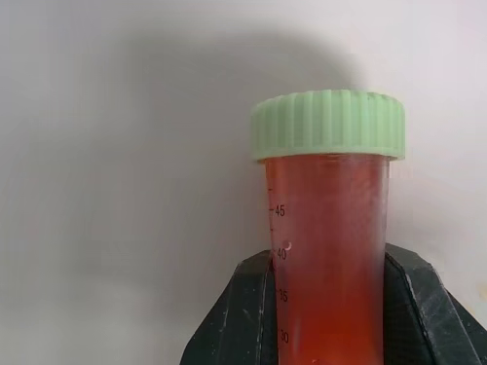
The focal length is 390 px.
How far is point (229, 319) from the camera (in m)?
0.069
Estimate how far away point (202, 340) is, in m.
0.065
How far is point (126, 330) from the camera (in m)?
0.106
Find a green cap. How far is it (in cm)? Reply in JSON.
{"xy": [325, 122], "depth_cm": 7.2}
